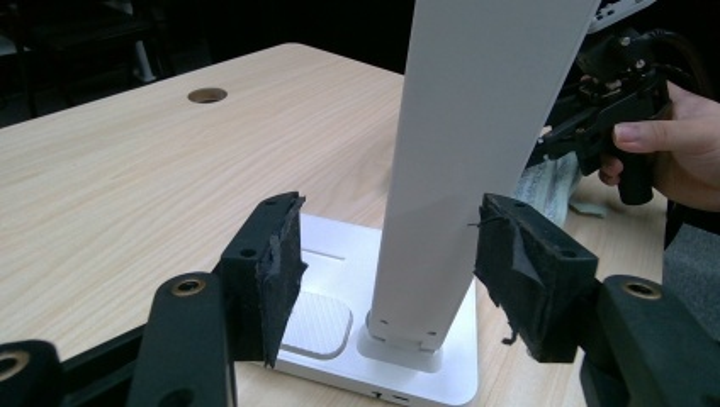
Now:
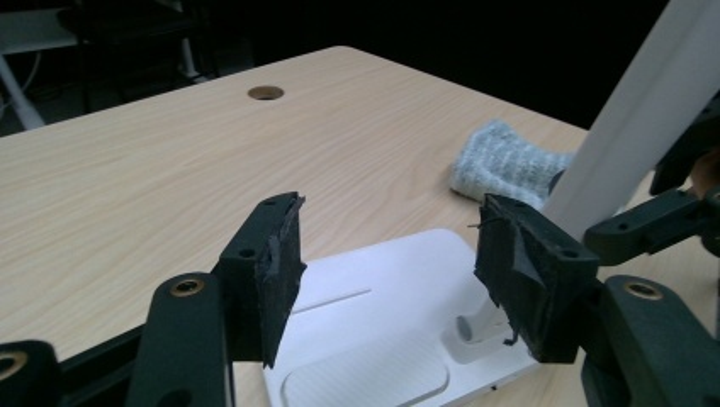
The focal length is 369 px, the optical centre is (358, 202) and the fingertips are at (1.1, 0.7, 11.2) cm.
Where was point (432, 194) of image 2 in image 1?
[378, 192]
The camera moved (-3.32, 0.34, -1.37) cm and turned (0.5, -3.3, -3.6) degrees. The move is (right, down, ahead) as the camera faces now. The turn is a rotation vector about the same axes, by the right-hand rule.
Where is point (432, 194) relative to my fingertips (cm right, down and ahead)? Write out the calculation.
In image 1: (378, 192)
Lens distortion: small
With the camera's turn undone = (378, 192) rotated by (-0.5, 3.3, 3.6) degrees = (400, 197)
Parallax in x = 400 - 432 = -32 px
Pixels from centre = 400 - 358 = 42 px
Depth = (focal length * move right - pixels from centre * move ahead) / parallax = (369 * (-3.32) - 42 * (-1.37)) / (-32) = (-1225.08 - (-57.54)) / (-32) = -1167.54 / (-32) = 36.5 cm
Right of the camera = (x - centre x) * depth / focal length = (432 - 358) * 36.5 / 369 = 7.3 cm
Down from the camera = (y - centre y) * depth / focal length = (194 - 202) * 36.5 / 369 = -0.8 cm
Offset = (right, down, depth) - fingertips = (7.3, -0.8, 36.5) - (1.1, 0.7, 11.2) = (6.2, -1.5, 25.3) cm
Between the fingers? no
